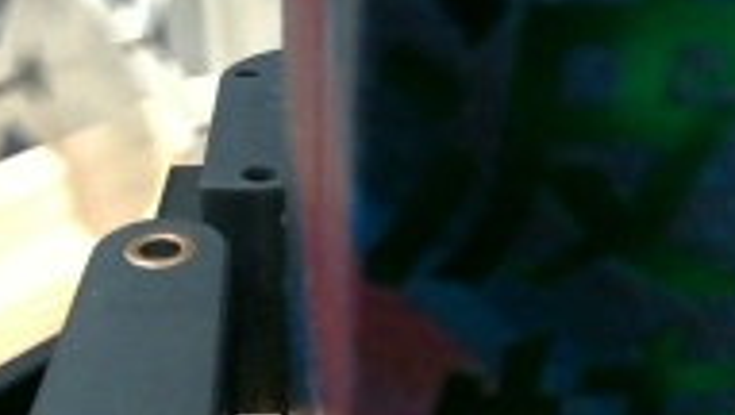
Which sits in front relative to the camera, pixel (586, 274) or pixel (128, 282)? Answer: Pixel (586, 274)
Pixel (136, 36) closer than pixel (575, 255)? Answer: No
How much is the distance from pixel (136, 36) to pixel (128, 282)? Answer: 11.9 inches
Kindly provide the distance between pixel (78, 5) and pixel (575, 255). Answer: 12.5 inches
Tell me if pixel (78, 5) is beyond 20 inches from the camera. Answer: No
Would pixel (63, 90) be more than 7 inches from the camera in this shot? Answer: Yes
From the camera, how far is pixel (67, 32)? Answer: 12.8 inches
